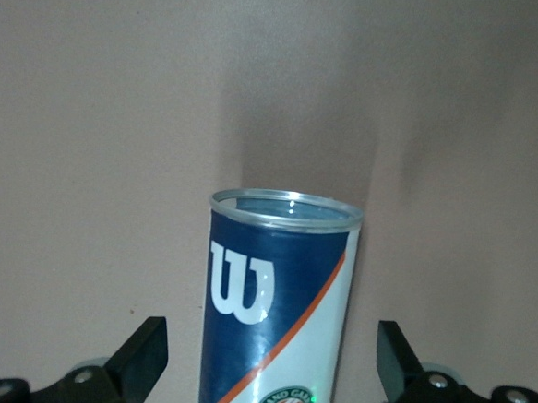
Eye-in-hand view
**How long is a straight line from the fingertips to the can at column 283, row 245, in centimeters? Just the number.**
5.1

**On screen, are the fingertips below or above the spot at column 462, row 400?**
above

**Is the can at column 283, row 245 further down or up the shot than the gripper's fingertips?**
up

